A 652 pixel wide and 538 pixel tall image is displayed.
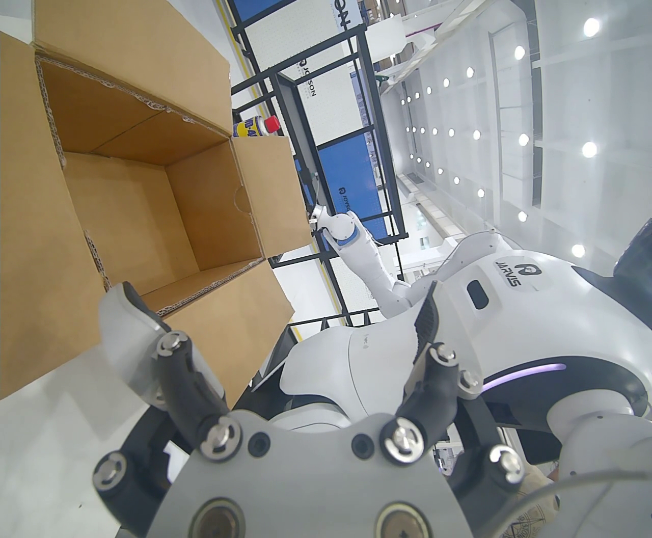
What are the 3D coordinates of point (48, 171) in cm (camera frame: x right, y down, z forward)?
(-17.9, -6.9, 15.1)

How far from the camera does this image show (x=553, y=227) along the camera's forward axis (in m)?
3.40

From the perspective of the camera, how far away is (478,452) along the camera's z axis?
6.4cm

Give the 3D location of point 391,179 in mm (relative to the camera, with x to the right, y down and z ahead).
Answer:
(337, -396, 1021)

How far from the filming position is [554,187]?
3255 millimetres

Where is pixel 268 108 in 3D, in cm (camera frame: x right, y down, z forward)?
(-49.6, -188.2, 273.7)

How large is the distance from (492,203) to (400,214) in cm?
462.6

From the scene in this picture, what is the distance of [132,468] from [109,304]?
0.06 m

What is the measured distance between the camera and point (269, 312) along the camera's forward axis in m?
0.40

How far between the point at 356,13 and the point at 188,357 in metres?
3.72

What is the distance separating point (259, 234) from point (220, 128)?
18.6cm

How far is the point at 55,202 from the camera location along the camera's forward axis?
153 millimetres

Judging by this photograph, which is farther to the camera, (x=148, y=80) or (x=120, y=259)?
(x=120, y=259)

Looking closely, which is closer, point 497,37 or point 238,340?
point 238,340

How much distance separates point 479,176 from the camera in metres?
4.57

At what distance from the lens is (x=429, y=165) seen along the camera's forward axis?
605.1cm

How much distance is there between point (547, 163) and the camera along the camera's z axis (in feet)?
10.67

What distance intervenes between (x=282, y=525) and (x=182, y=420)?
3.8cm

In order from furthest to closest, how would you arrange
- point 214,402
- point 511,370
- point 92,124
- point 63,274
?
point 511,370 → point 92,124 → point 63,274 → point 214,402

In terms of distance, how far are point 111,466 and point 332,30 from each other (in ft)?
11.31

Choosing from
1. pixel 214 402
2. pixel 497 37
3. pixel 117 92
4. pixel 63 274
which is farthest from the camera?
pixel 497 37

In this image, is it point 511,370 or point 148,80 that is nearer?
point 148,80

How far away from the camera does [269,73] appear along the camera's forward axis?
86.7 centimetres
